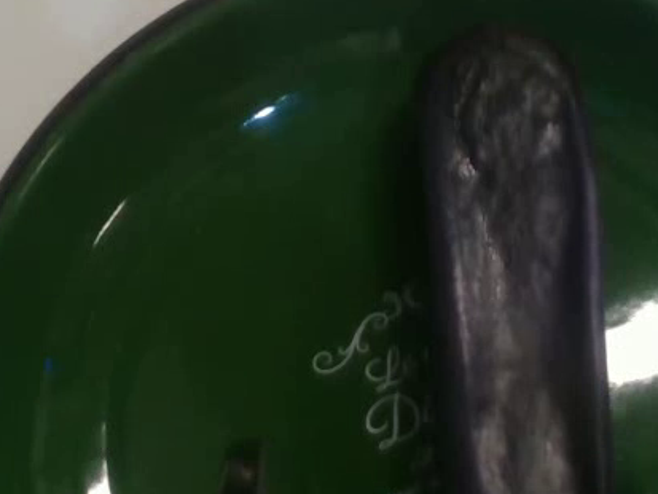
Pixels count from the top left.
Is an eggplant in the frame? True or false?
True.
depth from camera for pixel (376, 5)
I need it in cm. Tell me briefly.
Roughly 24.6 cm from the viewpoint.
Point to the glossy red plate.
There isn't a glossy red plate in this view.
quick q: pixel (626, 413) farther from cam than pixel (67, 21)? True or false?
False.
